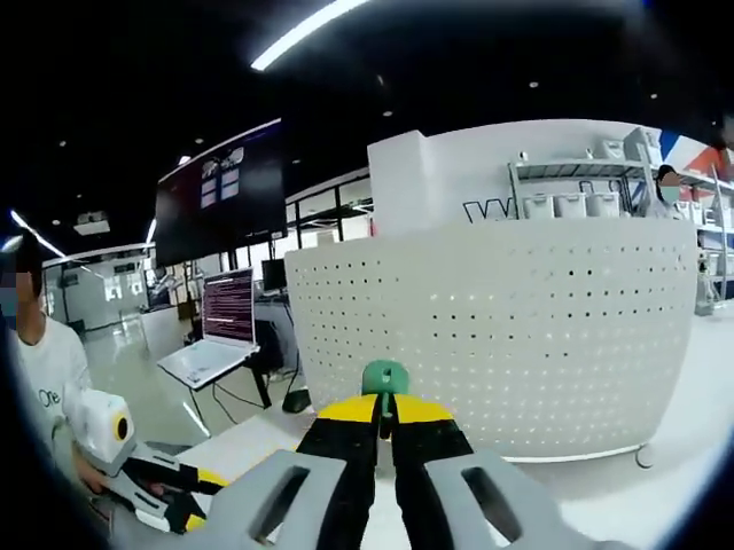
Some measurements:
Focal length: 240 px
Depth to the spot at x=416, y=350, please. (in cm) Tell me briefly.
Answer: From where the picture was taken, the spot at x=416, y=350 is about 33.8 centimetres away.
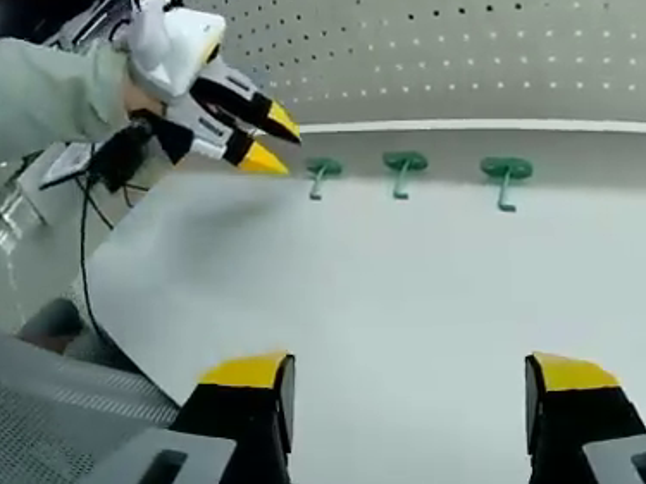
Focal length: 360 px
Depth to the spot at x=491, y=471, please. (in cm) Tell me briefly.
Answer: From where the picture was taken, the spot at x=491, y=471 is about 14.3 centimetres away.
